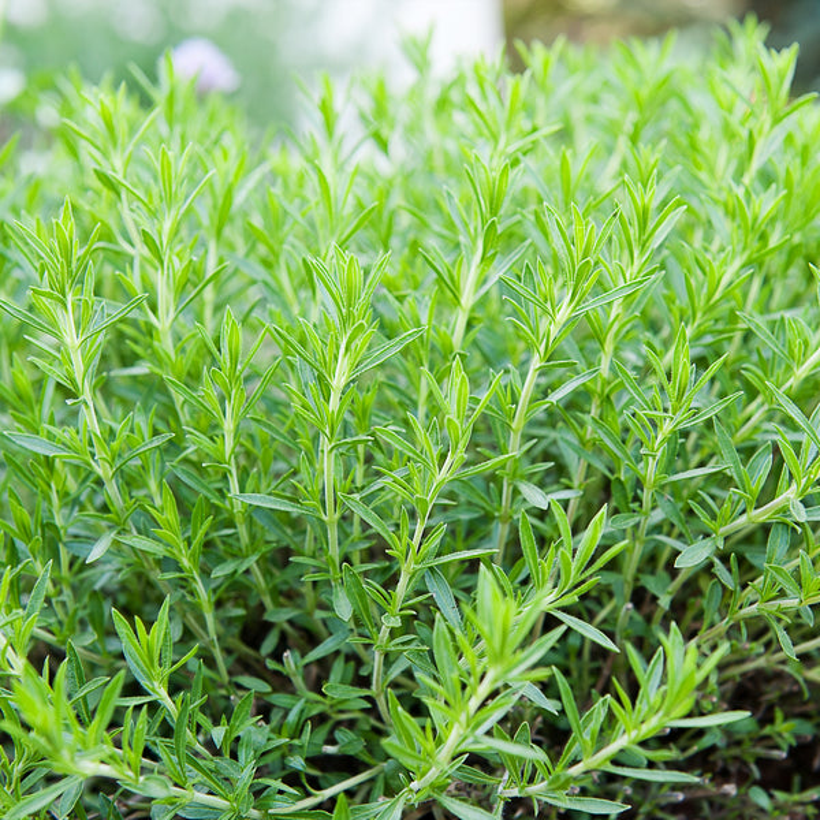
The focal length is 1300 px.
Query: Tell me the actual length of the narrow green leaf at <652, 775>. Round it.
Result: ~2 cm.
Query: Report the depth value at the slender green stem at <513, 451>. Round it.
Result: ~30 cm.
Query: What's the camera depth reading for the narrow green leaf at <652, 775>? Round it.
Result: ~27 cm.
